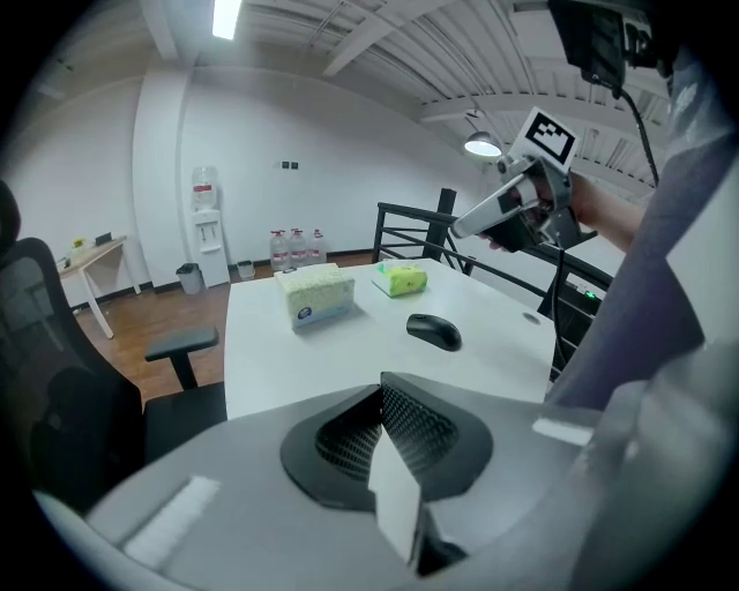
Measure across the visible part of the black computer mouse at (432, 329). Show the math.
Physical size ≈ 11.2 cm
Edges: (407, 318), (461, 342)
Size in the image = sqrt((461 - 407)^2 + (342 - 318)^2) = 59 px
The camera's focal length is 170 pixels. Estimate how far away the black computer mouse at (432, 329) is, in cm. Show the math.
Distance = focal length * physical size / size in the image = 170 * 11.2 / 59 = 32.3 cm
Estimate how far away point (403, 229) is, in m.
1.786
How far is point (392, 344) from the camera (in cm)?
29.9
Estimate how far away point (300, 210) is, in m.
2.066
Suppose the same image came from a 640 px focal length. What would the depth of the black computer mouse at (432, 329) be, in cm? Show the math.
Distance = focal length * physical size / size in the image = 640 * 11.2 / 59 = 121.5 cm
